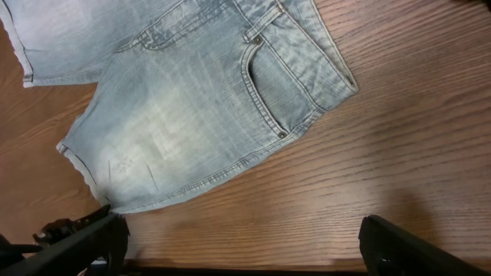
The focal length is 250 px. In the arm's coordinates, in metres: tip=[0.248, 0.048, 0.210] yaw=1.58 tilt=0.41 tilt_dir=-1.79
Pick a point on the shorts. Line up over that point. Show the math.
Shorts: pixel (220, 73)
Spot straight below the gripper: (315, 113)
Gap right in the picture ≈ -0.125 m
Gap up in the picture ≈ 0.035 m
Picture right, in the arm's axes = (cos(yaw), sin(yaw)) = (cos(1.58), sin(1.58)) = (-0.009, 1.000)
Picture up, in the arm's axes = (-sin(yaw), cos(yaw)) = (-1.000, -0.009)
Move = gap right · picture right + gap up · picture up = -0.125 · (-0.009, 1.000) + 0.035 · (-1.000, -0.009) = (-0.034, -0.125) m
Goal = tip + move = (0.248, 0.048) + (-0.034, -0.125) = (0.214, -0.077) m
Length of the move = √((-0.034)² + (-0.125)²) = 0.130 m
Lined up to begin with (within 0.02 m)? 0.130 ≥ 0.02, so no
